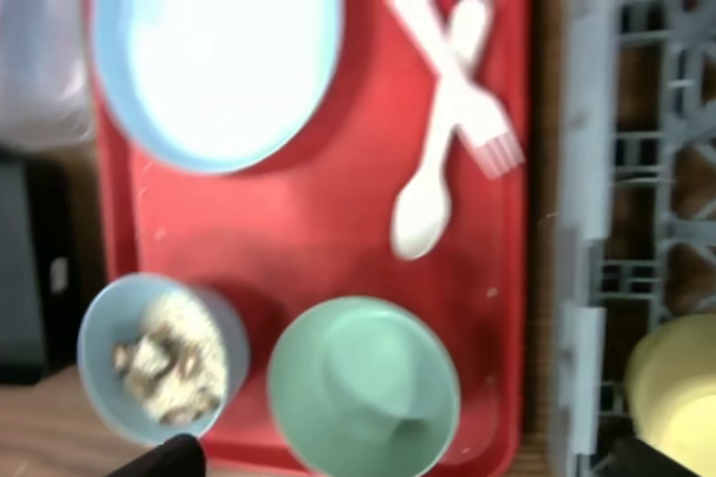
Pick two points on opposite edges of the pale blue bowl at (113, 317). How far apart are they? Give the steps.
True span: about 11.7 cm
Opposite edges: (79, 338), (240, 385)
Span in pixels = sqrt((240 - 79)^2 + (385 - 338)^2) = 168 px
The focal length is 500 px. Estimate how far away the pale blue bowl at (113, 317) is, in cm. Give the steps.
Distance = focal length * true span / span in pixels = 500 * 11.7 / 168 = 34.8 cm
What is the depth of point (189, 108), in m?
0.35
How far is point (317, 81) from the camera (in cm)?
32.0
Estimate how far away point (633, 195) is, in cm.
28.6
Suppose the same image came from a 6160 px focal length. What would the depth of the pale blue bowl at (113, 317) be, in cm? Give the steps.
Distance = focal length * true span / span in pixels = 6160 * 11.7 / 168 = 429.0 cm
